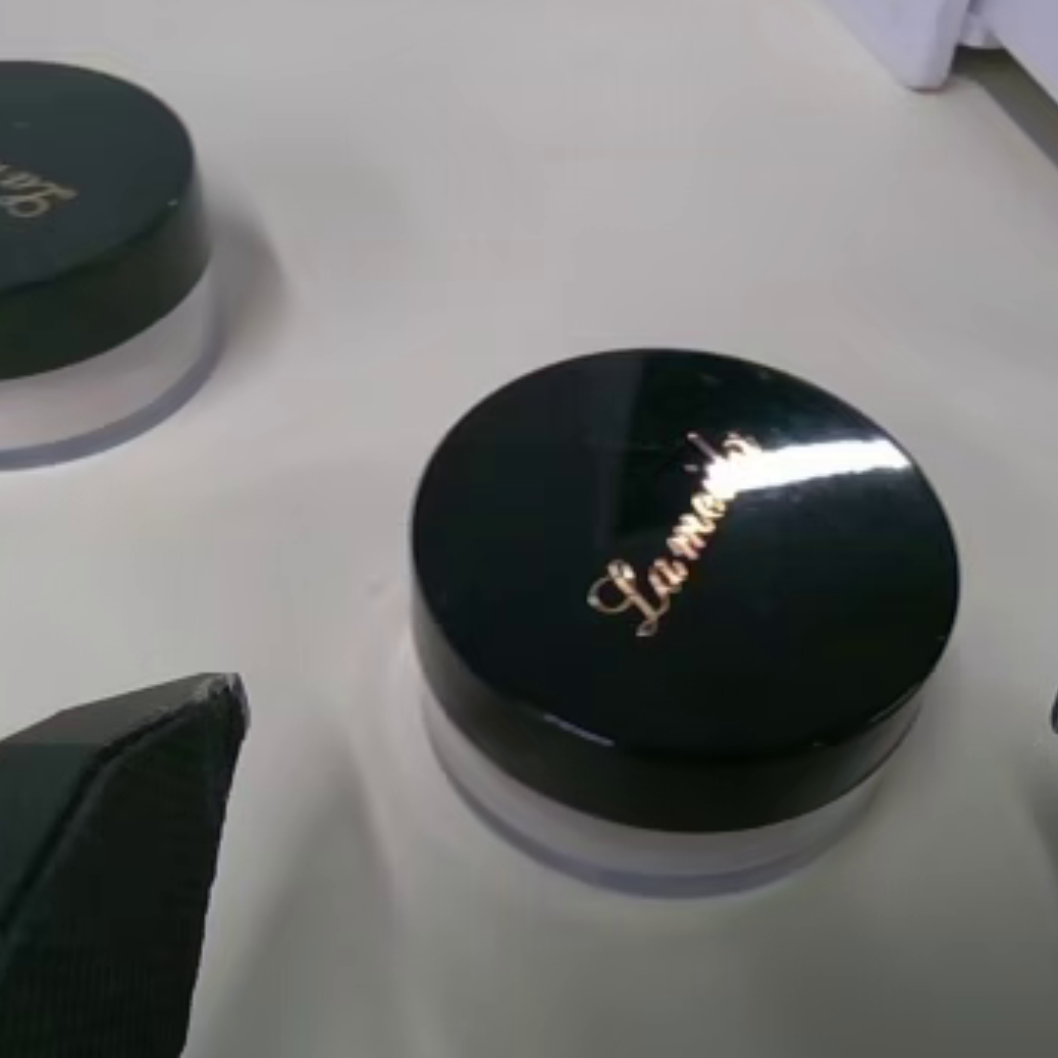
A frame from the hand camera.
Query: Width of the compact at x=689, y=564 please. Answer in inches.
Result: 1.8 in
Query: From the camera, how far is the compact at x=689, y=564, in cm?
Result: 10.6 cm
